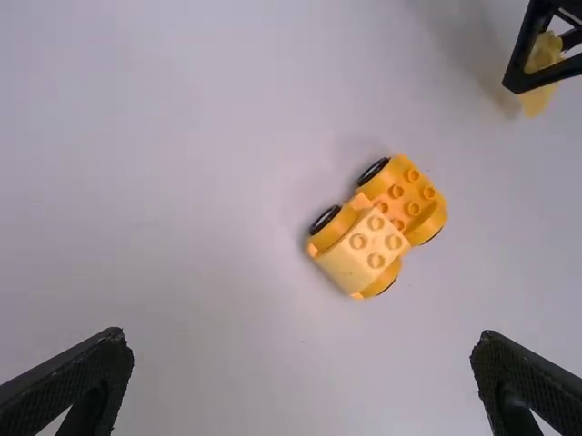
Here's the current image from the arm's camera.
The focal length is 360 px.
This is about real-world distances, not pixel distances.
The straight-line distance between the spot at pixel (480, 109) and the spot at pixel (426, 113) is 2 in.
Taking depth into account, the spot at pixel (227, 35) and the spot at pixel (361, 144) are 5 in apart.
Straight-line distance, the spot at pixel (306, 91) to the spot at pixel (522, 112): 7 in.
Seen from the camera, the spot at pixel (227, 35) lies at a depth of 10 in.
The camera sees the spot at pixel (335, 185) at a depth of 10 in.
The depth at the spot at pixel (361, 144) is 10 in.
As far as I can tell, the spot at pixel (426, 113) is 11 in from the camera.
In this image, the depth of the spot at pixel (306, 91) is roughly 10 in.
